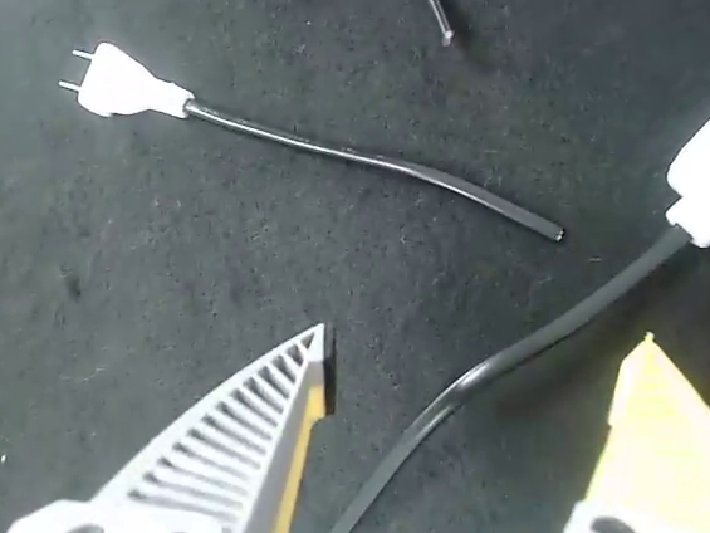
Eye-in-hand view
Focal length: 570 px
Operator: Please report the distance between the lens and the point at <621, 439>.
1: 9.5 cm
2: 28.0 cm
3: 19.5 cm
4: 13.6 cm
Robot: 1
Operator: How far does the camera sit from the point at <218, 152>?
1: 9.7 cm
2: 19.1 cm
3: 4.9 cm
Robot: 2
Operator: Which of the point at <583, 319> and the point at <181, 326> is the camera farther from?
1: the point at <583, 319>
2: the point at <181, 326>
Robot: 2
